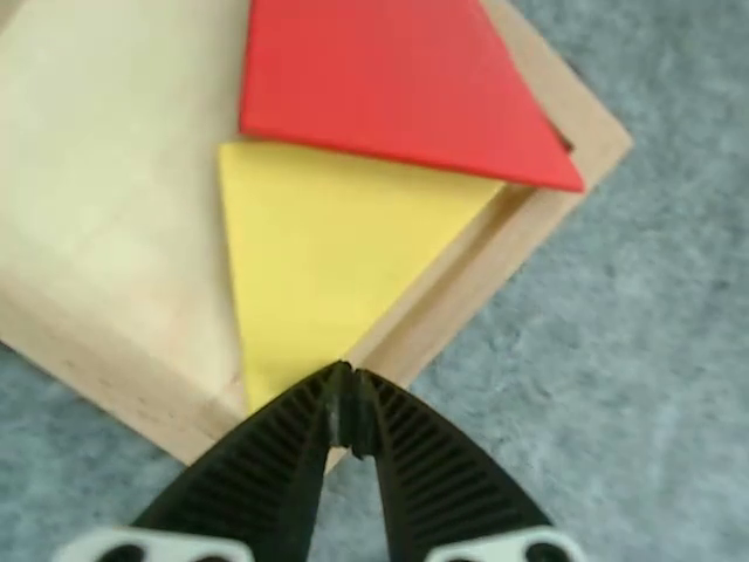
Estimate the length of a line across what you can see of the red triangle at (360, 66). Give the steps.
Physical size ≈ 5.6 cm
Opposite edges: (247, 47), (531, 97)
Size in pixels = √((531 - 247)² + (97 - 47)²) = 288 px
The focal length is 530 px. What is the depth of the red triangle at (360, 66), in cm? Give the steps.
Distance from the camera = focal length × physical size / size in pixels = 530 × 5.6 / 288 = 10.3 cm
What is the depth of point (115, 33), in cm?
10.0
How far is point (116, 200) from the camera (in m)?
0.109
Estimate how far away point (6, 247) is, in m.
0.108
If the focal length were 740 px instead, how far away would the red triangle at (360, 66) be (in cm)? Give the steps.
Distance from the camera = focal length × physical size / size in pixels = 740 × 5.6 / 288 = 14.4 cm
